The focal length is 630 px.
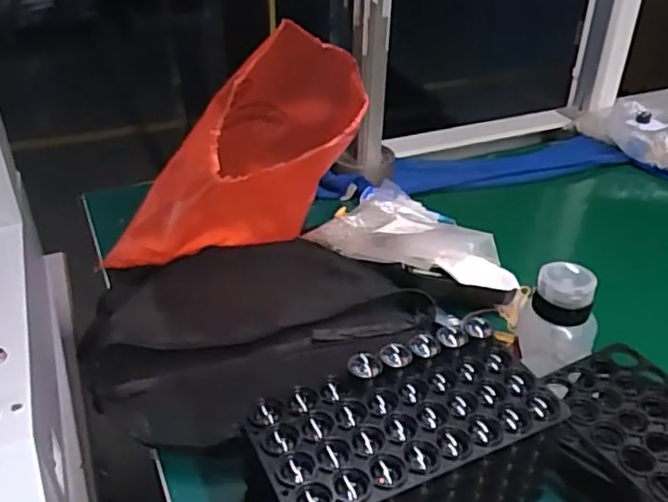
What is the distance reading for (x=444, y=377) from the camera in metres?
0.433

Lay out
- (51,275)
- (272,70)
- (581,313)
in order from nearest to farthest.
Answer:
(581,313), (272,70), (51,275)

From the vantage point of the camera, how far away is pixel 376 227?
2.387 feet

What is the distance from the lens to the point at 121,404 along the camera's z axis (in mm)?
525

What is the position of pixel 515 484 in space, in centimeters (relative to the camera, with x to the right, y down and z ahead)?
(12.5, 16.0, 43.3)

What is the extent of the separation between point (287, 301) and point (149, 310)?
126 millimetres

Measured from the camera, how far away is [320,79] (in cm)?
61.1

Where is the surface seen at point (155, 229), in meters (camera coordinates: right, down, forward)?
(-0.167, -0.020, 0.597)

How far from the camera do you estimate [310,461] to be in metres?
0.376

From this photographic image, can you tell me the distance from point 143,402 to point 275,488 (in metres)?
0.213

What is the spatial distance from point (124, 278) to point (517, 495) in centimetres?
43.1

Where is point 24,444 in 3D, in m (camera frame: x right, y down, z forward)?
(-0.250, 0.156, 0.520)

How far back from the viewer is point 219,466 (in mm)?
473

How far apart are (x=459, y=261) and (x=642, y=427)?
25.1 cm

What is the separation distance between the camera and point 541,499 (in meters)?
0.451

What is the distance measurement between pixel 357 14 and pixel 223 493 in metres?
0.547

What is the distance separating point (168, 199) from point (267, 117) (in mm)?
172

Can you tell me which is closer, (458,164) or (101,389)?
(101,389)

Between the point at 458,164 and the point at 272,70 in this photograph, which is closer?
the point at 272,70

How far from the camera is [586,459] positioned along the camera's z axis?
1.382 ft

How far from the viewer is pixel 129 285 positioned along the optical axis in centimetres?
64.5

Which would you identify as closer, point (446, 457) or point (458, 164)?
point (446, 457)

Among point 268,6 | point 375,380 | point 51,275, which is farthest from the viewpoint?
point 268,6
